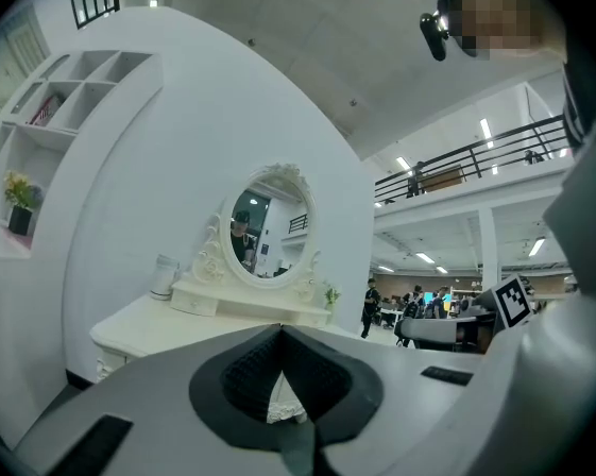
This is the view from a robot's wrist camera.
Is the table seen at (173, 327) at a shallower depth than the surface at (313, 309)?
Yes.
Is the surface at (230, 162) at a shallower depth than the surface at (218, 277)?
No.
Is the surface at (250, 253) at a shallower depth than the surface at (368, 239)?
Yes.
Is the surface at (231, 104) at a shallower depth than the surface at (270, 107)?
Yes.
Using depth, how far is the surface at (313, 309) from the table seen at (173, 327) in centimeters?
About 64.2 centimetres.
